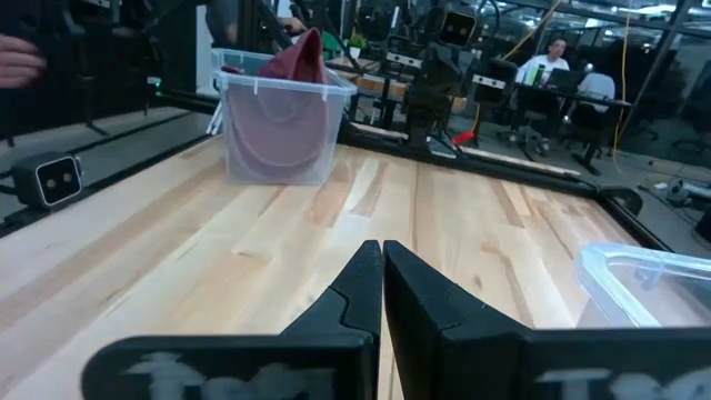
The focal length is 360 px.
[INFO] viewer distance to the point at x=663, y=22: 3.93 m
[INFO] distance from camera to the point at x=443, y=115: 0.70 m
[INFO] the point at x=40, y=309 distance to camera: 0.27 m
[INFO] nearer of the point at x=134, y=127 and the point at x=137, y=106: the point at x=134, y=127
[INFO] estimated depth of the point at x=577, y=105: 4.32 m
